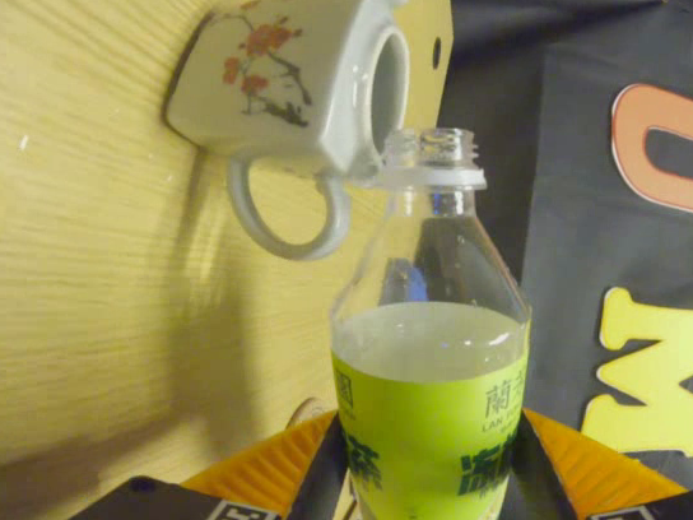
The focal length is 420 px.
1. Locate the lidless teapot with one point.
x=294, y=100
